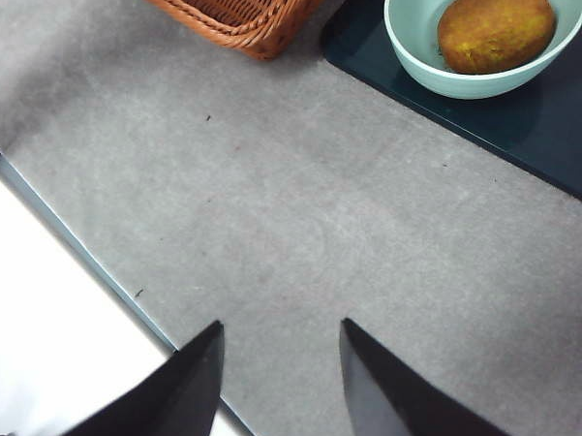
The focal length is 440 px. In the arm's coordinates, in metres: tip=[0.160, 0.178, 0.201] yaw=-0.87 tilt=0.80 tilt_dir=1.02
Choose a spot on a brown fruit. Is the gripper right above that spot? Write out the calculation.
Brown fruit: at (488, 36)
Where the gripper would land: (364, 374)
Error right in the picture: about 0.096 m
Error up in the picture: about 0.201 m
Picture right, in the arm's axes = (cos(yaw), sin(yaw)) = (cos(-0.87), sin(-0.87)) = (0.645, -0.764)
Picture up, in the arm's axes = (-sin(yaw), cos(yaw)) = (0.764, 0.645)
Move = error right * picture right + error up * picture up = 0.096 * (0.645, -0.764) + 0.201 * (0.764, 0.645) = (0.215, 0.056) m
Target = tip + move = (0.160, 0.178) + (0.215, 0.056) = (0.375, 0.234) m
Distance to move = sqrt(0.215^2 + 0.056^2) = 0.222 m
Lined up (within 0.02 m)? 0.222 >= 0.02, so no
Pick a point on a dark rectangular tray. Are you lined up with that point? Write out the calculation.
Dark rectangular tray: at (529, 124)
Where the gripper would land: (364, 374)
Error right in the picture: about 0.122 m
Error up in the picture: about 0.161 m
Picture right, in the arm's axes = (cos(yaw), sin(yaw)) = (cos(-0.87), sin(-0.87)) = (0.645, -0.764)
Picture up, in the arm's axes = (-sin(yaw), cos(yaw)) = (0.764, 0.645)
Move = error right * picture right + error up * picture up = 0.122 * (0.645, -0.764) + 0.161 * (0.764, 0.645) = (0.202, 0.011) m
Target = tip + move = (0.160, 0.178) + (0.202, 0.011) = (0.362, 0.189) m
Distance to move = sqrt(0.202^2 + 0.011^2) = 0.202 m
Lined up (within 0.02 m)? 0.202 >= 0.02, so no
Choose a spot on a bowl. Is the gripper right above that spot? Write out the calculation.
Bowl: at (411, 17)
Where the gripper would land: (364, 374)
Error right in the picture: about 0.053 m
Error up in the picture: about 0.243 m
Picture right, in the arm's axes = (cos(yaw), sin(yaw)) = (cos(-0.87), sin(-0.87)) = (0.645, -0.764)
Picture up, in the arm's axes = (-sin(yaw), cos(yaw)) = (0.764, 0.645)
Move = error right * picture right + error up * picture up = 0.053 * (0.645, -0.764) + 0.243 * (0.764, 0.645) = (0.220, 0.116) m
Target = tip + move = (0.160, 0.178) + (0.220, 0.116) = (0.380, 0.294) m
Distance to move = sqrt(0.220^2 + 0.116^2) = 0.249 m
Lined up (within 0.02 m)? 0.249 >= 0.02, so no
